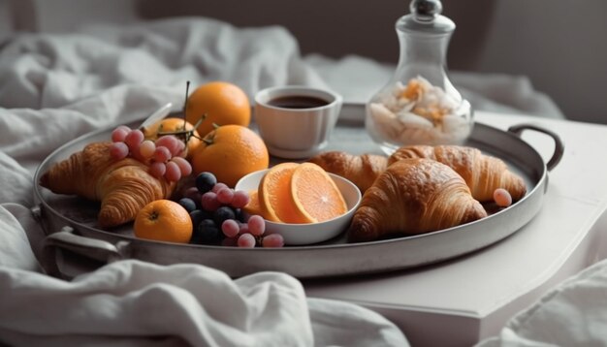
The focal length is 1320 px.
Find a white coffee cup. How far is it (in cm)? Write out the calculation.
Pixel: (296, 119)
Endpoints: (257, 123), (338, 114)
Size in the image = √((338 - 257)² + (123 - 114)²) = 81 px
Actual size ≈ 8.5 cm
Depth = focal length · actual size / size in the image = 1320 · 8.5 / 81 = 138.5 cm
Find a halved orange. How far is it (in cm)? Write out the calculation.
Pixel: (279, 195)
Endpoints: (274, 166), (283, 222)
Size in the image = √((283 - 274)² + (222 - 166)²) = 57 px
Actual size ≈ 5.0 cm
Depth = focal length · actual size / size in the image = 1320 · 5.0 / 57 = 115.8 cm
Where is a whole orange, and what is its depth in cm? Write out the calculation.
Pixel: (231, 153)
Endpoints: (191, 159), (267, 148)
Size in the image = √((267 - 191)² + (159 - 148)²) = 77 px
Actual size ≈ 7.3 cm
Depth = focal length · actual size / size in the image = 1320 · 7.3 / 77 = 125.1 cm
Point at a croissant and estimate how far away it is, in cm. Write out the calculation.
Pixel: (413, 202)
Endpoints: (353, 216), (469, 190)
Size in the image = √((469 - 353)² + (216 - 190)²) = 119 px
Actual size ≈ 10.5 cm
Depth = focal length · actual size / size in the image = 1320 · 10.5 / 119 = 116.5 cm
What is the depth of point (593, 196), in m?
1.300
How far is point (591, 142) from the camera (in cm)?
146.9
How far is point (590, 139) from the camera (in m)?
1.482
